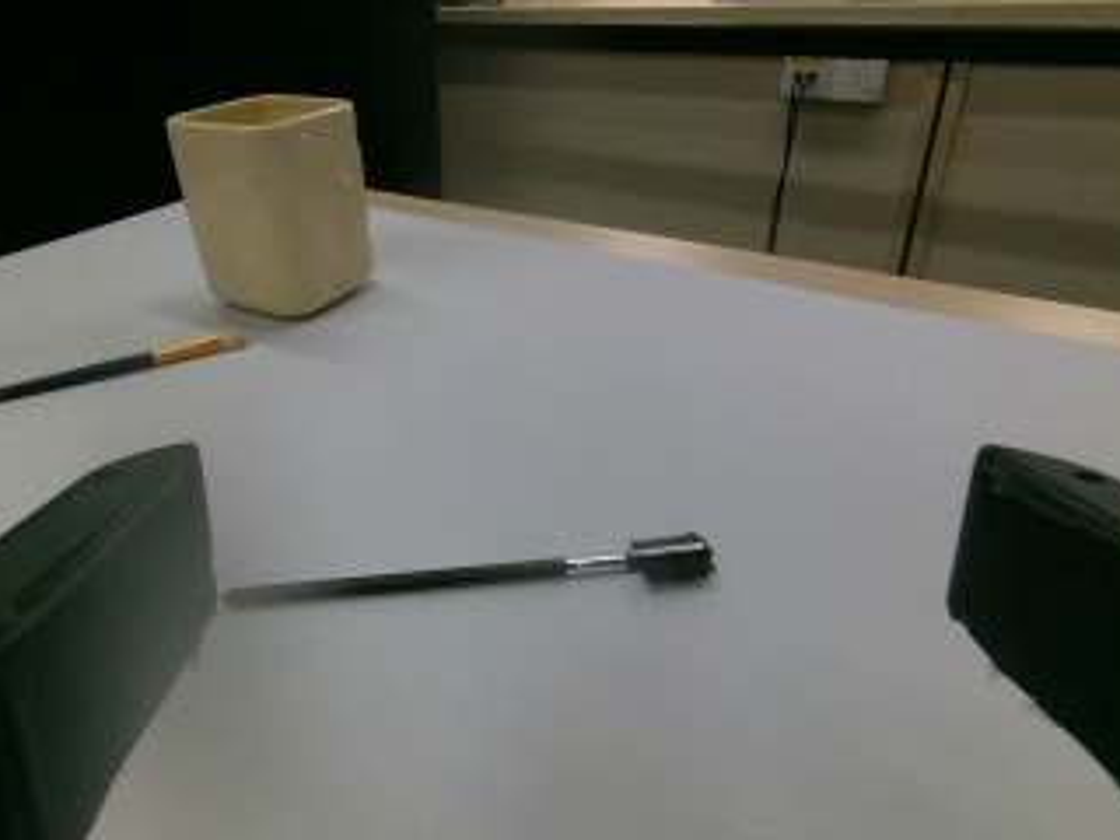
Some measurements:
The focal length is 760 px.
Does the cup stretch wider than 47 mm? (Y/N)

Y

Which one is deeper in the image, the cup or the black comb-headed brush? Answer in a sentence.

Of the black comb-headed brush and the cup, the more remote from the camera is the cup.

